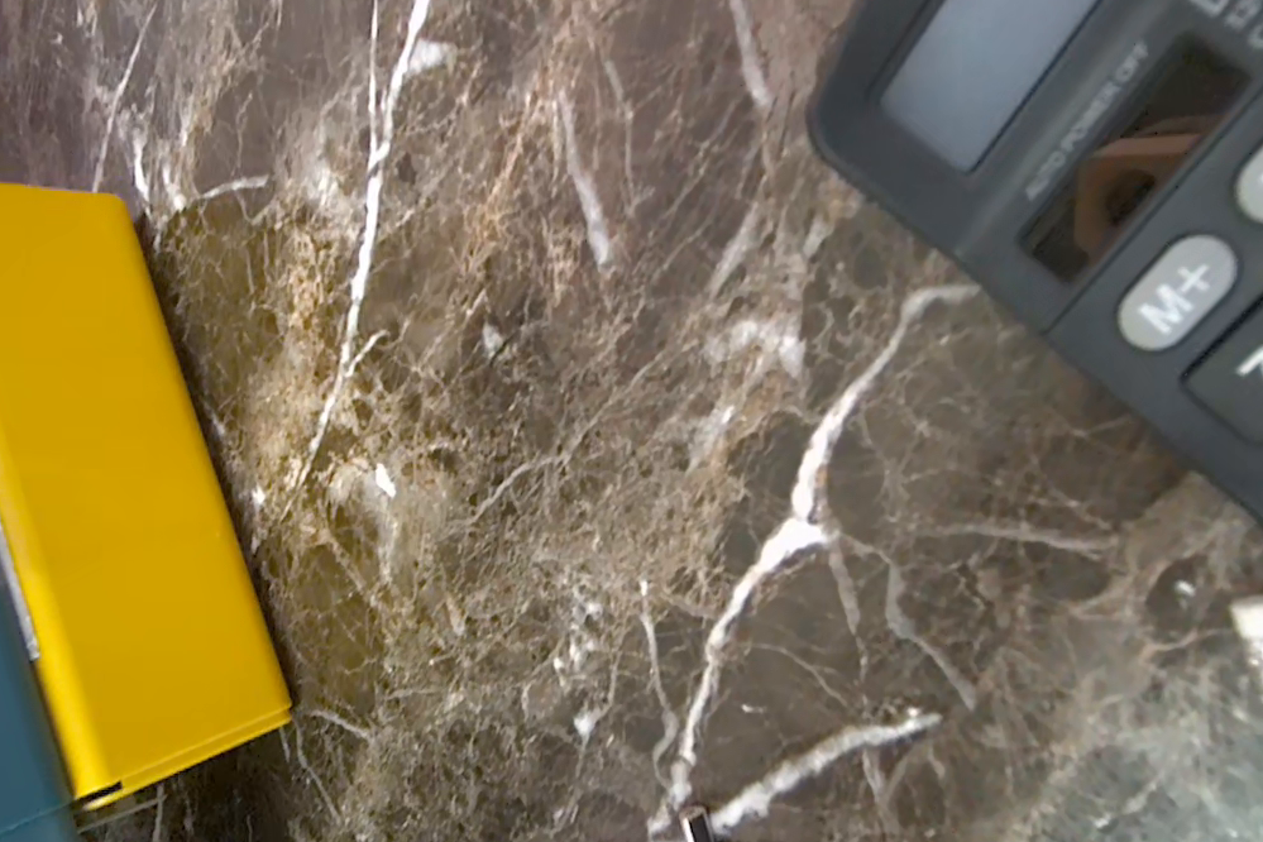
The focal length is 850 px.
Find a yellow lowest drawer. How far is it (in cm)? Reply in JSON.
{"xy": [158, 666], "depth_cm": 27.9}
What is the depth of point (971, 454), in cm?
17.1
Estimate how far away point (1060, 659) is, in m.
0.167
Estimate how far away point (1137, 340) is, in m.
0.131
